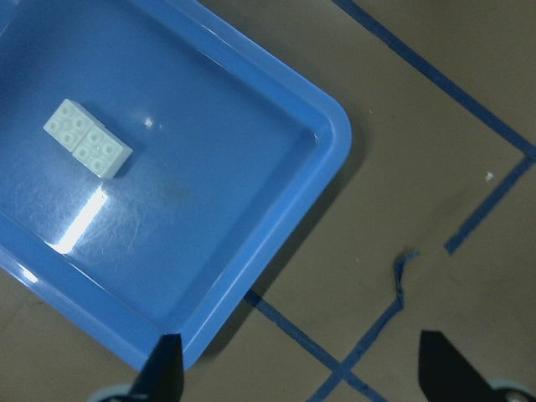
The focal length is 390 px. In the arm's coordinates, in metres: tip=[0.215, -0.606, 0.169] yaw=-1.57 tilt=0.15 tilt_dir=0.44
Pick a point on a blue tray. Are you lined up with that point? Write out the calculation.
Blue tray: at (152, 251)
Spot straight below the gripper: (298, 275)
Error right in the image ≈ -0.127 m
Error up in the image ≈ 0.022 m
Image right, in the arm's axes = (cos(yaw), sin(yaw)) = (cos(-1.57), sin(-1.57)) = (0.001, -1.000)
Image up, in the arm's axes = (-sin(yaw), cos(yaw)) = (1.000, 0.001)
Move = error right × image right + error up × image up = -0.127 × (0.001, -1.000) + 0.022 × (1.000, 0.001) = (0.022, 0.127) m
Goal = tip + move = (0.215, -0.606) + (0.022, 0.127) = (0.237, -0.479) m
Distance to move = √(0.022² + 0.127²) = 0.129 m
Lined up (within 0.02 m)? 0.129 ≥ 0.02, so no
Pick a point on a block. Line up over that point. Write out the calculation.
Block: at (101, 151)
Spot straight below the gripper: (298, 275)
Error right in the image ≈ -0.158 m
Error up in the image ≈ 0.107 m
Image right, in the arm's axes = (cos(yaw), sin(yaw)) = (cos(-1.57), sin(-1.57)) = (0.001, -1.000)
Image up, in the arm's axes = (-sin(yaw), cos(yaw)) = (1.000, 0.001)
Move = error right × image right + error up × image up = -0.158 × (0.001, -1.000) + 0.107 × (1.000, 0.001) = (0.107, 0.158) m
Goal = tip + move = (0.215, -0.606) + (0.107, 0.158) = (0.322, -0.448) m
Distance to move = √(0.107² + 0.158²) = 0.191 m
Lined up before the move (within 0.02 m)? 0.191 ≥ 0.02, so no
